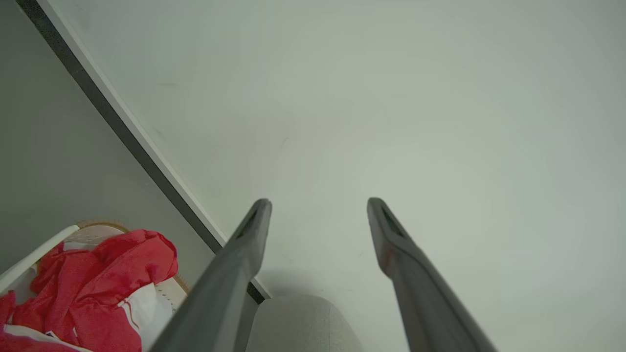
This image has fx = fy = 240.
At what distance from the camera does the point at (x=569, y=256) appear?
71.8 centimetres
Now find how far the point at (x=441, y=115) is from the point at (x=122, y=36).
68.4 centimetres
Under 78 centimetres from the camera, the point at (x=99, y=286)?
yes
